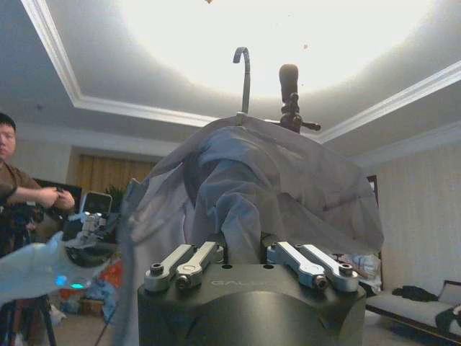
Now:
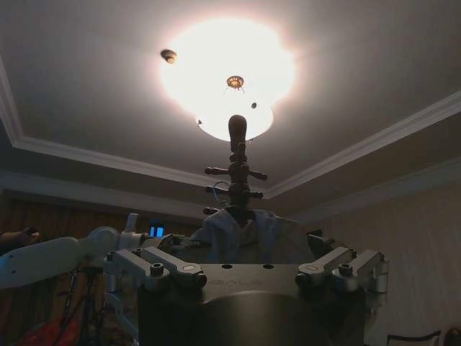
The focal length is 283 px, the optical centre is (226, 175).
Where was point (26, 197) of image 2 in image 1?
[91, 152]
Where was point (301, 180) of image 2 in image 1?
[356, 124]
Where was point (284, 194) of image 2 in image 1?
[336, 140]
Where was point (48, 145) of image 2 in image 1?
[104, 103]
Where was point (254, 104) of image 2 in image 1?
[305, 46]
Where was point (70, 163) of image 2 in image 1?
[125, 118]
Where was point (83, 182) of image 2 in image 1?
[138, 136]
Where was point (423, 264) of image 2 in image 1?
out of view
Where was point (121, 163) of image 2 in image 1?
[171, 116]
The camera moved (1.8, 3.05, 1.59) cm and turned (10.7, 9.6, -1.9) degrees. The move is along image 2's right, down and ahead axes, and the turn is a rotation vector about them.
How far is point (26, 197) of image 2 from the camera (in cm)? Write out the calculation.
Same point in image 1: (91, 152)
Lens distortion: small
With the camera's turn undone = (91, 152) rotated by (-10.7, -9.6, 1.9) degrees = (27, 200)
Disparity in y = 200 - 197 = 3 px, too small to triangulate
Depth ~ 387.3 cm
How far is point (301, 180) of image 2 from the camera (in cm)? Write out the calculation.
Same point in image 1: (356, 124)
Lens distortion: small
With the camera's turn undone = (356, 124) rotated by (-10.7, -9.6, 1.9) degrees = (301, 182)
Disparity in y = 182 - 180 = 2 px, too small to triangulate
Depth ~ 391.7 cm
